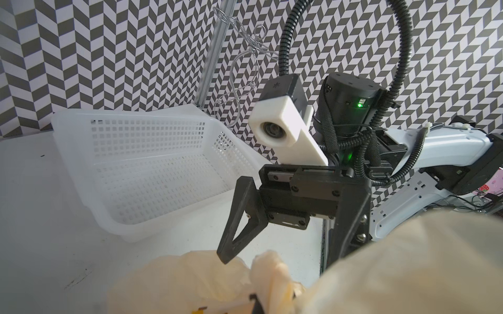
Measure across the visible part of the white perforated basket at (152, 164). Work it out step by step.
Real span: about 35.5 cm
Edge pixels: (76, 188), (212, 118)
Span in the image = sqrt((212 - 76)^2 + (188 - 118)^2) = 153 px
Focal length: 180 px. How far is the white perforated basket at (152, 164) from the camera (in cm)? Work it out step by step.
Depth = focal length * real span / span in the image = 180 * 35.5 / 153 = 41.8 cm
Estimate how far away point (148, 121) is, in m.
0.424
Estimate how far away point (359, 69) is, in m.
0.598
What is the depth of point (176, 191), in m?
0.436
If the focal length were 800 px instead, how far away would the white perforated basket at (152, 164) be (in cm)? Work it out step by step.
Depth = focal length * real span / span in the image = 800 * 35.5 / 153 = 185.6 cm
